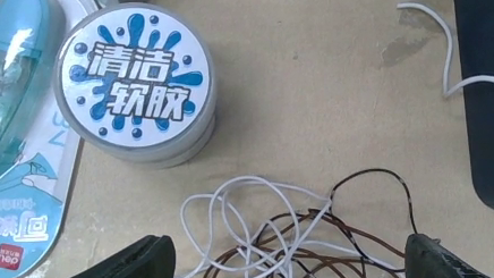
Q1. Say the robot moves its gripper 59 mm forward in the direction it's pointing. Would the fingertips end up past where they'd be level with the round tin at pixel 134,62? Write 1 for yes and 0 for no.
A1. 0

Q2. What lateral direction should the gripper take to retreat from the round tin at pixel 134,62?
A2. right

